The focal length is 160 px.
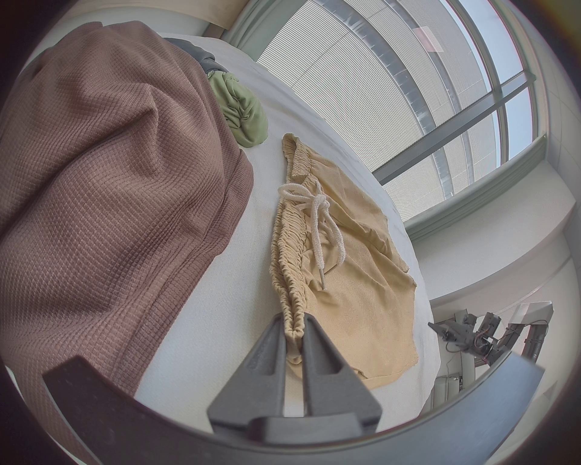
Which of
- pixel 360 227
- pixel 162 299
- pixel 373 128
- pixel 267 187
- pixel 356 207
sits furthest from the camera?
pixel 373 128

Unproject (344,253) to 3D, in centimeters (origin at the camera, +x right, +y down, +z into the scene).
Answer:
(5.3, 2.0, 14.7)

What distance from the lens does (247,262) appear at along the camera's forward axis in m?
0.122

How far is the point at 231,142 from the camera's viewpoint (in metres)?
0.146

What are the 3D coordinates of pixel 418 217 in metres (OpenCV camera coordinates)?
(1.460, -0.183, 1.482)

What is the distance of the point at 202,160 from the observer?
0.091 m

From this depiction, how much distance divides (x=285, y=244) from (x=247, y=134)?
0.155 m

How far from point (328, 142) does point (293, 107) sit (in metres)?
0.167

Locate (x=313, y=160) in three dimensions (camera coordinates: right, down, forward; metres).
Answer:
(0.037, -0.112, 0.228)

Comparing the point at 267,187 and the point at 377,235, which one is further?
the point at 377,235

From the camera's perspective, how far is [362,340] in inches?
6.13

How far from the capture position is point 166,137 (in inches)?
2.76

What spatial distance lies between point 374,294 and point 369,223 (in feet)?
0.423

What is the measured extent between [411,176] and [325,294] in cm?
163.4

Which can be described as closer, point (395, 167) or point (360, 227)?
point (360, 227)

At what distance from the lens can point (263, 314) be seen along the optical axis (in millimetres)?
110

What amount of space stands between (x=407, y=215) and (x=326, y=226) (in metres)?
1.933

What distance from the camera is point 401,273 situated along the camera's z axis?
0.957ft

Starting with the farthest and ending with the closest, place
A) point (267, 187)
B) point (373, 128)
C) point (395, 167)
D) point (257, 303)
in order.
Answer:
point (395, 167), point (373, 128), point (267, 187), point (257, 303)

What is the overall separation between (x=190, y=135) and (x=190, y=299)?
10.7cm

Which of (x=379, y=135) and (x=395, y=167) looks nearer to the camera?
(x=379, y=135)

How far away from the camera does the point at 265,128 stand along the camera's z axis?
194mm

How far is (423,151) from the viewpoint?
97.8cm
